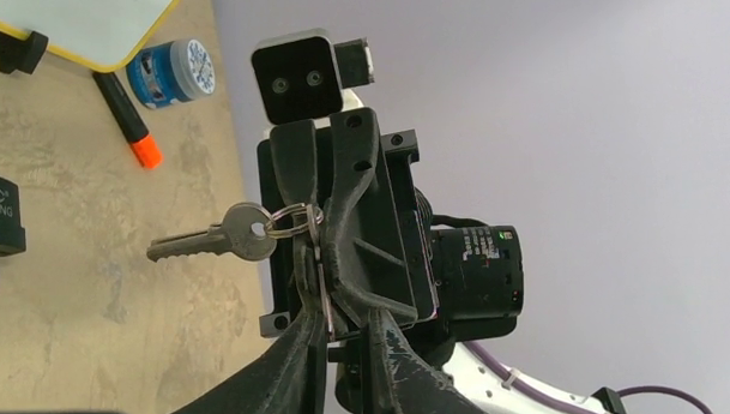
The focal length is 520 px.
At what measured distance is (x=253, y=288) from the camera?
0.776 metres

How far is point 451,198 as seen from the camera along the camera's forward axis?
79.3 cm

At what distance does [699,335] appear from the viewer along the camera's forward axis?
0.726 metres

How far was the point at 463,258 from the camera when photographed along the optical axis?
11.58 inches

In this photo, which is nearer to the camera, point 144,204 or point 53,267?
point 53,267

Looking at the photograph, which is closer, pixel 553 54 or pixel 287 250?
pixel 287 250

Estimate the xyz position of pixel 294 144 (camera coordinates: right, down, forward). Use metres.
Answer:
(-0.032, -0.028, 0.233)

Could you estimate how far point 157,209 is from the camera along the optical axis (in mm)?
560

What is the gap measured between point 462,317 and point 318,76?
0.162m

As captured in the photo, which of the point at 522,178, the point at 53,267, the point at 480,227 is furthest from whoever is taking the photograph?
the point at 522,178

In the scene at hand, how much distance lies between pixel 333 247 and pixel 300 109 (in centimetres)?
14.3

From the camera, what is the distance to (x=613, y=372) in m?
0.746

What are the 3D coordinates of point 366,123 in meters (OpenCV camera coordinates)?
(0.001, -0.037, 0.235)

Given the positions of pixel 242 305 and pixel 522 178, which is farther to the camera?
pixel 522 178

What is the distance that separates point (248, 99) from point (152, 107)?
283mm

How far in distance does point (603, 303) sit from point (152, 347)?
2.018 feet

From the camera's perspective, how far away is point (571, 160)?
0.762 metres

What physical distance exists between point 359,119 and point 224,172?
55.3cm

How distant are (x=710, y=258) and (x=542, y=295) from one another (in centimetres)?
24.1

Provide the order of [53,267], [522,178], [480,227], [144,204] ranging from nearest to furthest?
1. [480,227]
2. [53,267]
3. [144,204]
4. [522,178]

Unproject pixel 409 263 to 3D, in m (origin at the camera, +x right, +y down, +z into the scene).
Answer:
(0.019, 0.024, 0.221)

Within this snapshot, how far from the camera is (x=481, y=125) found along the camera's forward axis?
78.6cm

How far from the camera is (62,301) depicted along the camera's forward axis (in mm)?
401
